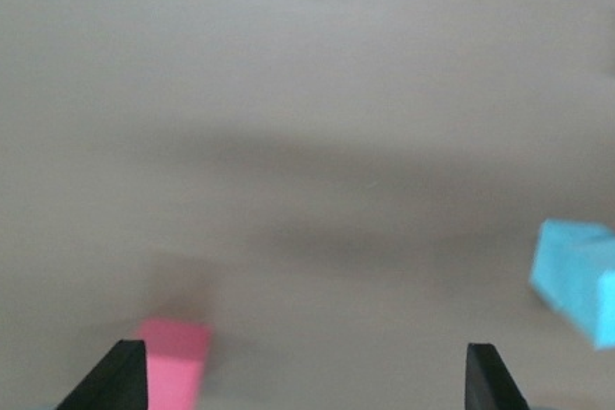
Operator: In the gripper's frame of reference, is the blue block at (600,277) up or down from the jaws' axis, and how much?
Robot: Go 56mm down.
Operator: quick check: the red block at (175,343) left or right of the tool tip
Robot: Left, no doubt.
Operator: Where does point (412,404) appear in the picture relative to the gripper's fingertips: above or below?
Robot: In the picture, point (412,404) is below the gripper's fingertips.
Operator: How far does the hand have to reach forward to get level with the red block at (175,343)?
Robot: Estimated 293mm.
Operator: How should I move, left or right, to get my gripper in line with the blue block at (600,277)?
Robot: Right!
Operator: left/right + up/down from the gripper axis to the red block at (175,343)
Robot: Move 135mm left and 131mm down.
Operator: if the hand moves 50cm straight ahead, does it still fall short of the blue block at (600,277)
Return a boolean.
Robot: False
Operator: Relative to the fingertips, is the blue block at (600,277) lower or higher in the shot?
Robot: The blue block at (600,277) is higher in the shot.
